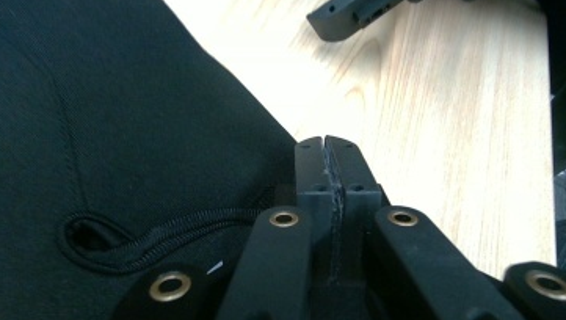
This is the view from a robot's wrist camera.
Q: Measure the surface at (261, 242) to the surface at (154, 223), straight line. (in mm)
A: 48 millimeters
Q: What's the spatial distance between the surface at (406, 319) and the surface at (304, 99)? (in mm)
A: 113 millimeters
Q: Order the surface at (399, 281) and the surface at (52, 96) by distance to the camera: which is closest?
A: The surface at (399, 281)
Q: Which sits further from the lens, the surface at (304, 99) or the surface at (261, 242)?
A: The surface at (304, 99)
Q: Tell me the distance from the camera to the surface at (406, 319). (in mm)
A: 60 millimeters
